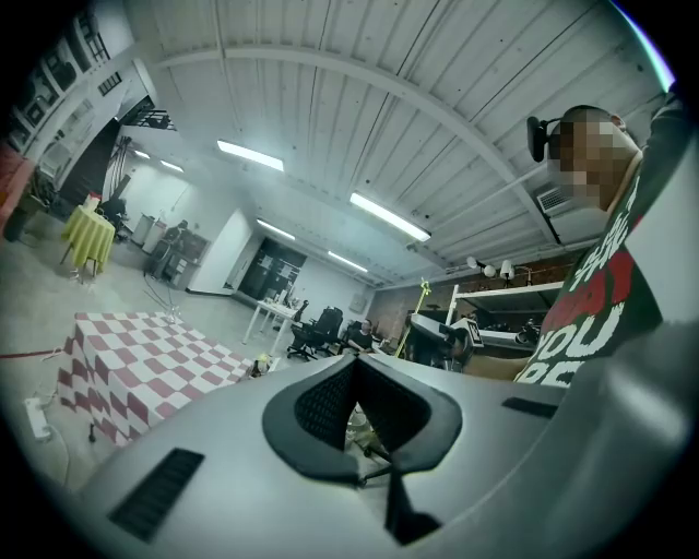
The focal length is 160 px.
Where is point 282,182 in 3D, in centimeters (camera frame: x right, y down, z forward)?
(-122.8, -169.2, 259.1)

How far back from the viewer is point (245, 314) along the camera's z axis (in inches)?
157.95

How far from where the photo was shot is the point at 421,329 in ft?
0.90

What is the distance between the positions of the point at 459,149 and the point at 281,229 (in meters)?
4.21

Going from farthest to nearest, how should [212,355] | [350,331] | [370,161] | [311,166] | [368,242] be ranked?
[368,242] > [350,331] > [311,166] > [370,161] > [212,355]

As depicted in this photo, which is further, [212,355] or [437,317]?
[437,317]

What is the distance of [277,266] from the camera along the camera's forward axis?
519.1cm

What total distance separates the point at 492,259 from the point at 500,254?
173mm

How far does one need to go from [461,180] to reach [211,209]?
5234mm

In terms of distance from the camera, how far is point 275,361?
1.62 metres

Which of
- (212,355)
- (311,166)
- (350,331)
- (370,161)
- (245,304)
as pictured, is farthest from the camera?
(245,304)

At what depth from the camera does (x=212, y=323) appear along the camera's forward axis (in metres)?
2.40

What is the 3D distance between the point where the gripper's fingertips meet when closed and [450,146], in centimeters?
205.5

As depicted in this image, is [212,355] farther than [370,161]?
No

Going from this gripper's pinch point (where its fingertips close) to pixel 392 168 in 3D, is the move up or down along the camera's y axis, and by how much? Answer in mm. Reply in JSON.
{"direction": "up", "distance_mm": 1422}

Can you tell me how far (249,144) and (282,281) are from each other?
3945mm

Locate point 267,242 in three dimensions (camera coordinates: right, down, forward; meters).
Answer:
(-2.857, -1.166, 5.196)

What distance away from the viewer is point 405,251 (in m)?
3.61

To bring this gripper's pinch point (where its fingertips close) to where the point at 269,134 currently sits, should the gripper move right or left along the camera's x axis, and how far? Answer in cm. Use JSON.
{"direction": "left", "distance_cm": 120.6}

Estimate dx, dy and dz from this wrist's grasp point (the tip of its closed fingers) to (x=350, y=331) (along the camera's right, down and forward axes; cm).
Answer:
(-2.6, 111.1, 330.2)

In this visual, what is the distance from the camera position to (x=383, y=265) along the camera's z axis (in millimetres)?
4894

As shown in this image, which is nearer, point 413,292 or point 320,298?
point 413,292

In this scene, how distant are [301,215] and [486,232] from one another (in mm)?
3885

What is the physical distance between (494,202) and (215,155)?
485.3cm

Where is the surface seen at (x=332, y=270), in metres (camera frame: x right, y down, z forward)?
(-0.606, -0.226, 5.401)

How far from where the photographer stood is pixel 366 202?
204.7cm

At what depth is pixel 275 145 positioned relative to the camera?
6.566 feet
